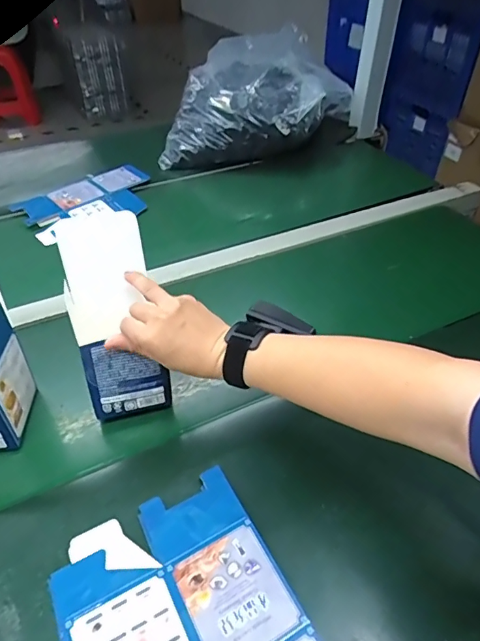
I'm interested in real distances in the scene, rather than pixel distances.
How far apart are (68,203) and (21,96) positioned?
77.84 inches

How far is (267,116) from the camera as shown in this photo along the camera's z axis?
82.6 cm

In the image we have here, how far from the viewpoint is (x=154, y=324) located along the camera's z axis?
0.398 meters

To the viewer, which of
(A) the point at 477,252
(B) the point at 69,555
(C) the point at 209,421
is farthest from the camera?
(A) the point at 477,252

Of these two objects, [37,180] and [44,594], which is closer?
[44,594]

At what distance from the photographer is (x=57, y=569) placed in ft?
1.212

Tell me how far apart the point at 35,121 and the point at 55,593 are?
2560 mm

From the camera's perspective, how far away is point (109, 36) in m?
2.289

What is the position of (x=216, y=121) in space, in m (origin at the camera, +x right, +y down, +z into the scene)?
(-0.043, -0.360, 0.833)

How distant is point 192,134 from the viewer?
85.9cm

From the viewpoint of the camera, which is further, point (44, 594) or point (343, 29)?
point (343, 29)

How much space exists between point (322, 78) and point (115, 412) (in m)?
0.737

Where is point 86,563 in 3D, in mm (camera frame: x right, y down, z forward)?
(-124, 197, 372)

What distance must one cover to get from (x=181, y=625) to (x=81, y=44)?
2603 mm

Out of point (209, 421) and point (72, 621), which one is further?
point (209, 421)

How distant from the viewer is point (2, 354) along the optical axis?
43.3cm

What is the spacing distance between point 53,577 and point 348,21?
234.2 centimetres

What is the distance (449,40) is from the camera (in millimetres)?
1734

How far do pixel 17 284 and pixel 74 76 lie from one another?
2057 millimetres

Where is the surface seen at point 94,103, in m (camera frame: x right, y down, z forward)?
(-0.775, -1.153, 2.443)

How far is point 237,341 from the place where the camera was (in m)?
0.401

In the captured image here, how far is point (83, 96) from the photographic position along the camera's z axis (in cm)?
243.7

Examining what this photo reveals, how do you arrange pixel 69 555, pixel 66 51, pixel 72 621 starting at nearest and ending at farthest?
pixel 72 621 < pixel 69 555 < pixel 66 51
